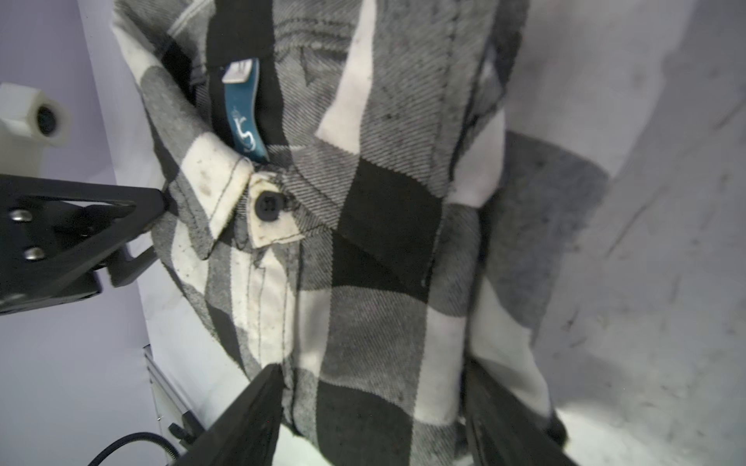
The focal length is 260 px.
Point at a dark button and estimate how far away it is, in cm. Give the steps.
Pixel: (270, 202)
Edges: (267, 221), (271, 191)
Apparent span = √((271 - 267)² + (221 - 191)²) = 30 px
Physical span ≈ 1.1 cm
Depth = focal length · physical span / apparent span = 260 · 1.1 / 30 = 9.5 cm
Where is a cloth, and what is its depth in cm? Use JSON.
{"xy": [402, 256], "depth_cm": 7.8}
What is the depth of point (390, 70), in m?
0.066
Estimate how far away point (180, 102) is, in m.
0.109
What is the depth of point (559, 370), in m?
0.094
